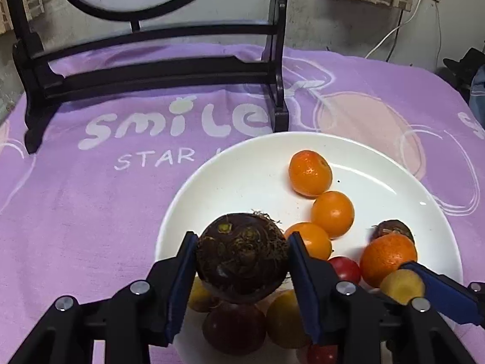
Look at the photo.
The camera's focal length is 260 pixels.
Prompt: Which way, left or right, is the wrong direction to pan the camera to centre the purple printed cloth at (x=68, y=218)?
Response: Right

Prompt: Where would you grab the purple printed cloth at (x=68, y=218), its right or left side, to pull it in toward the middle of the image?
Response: Right

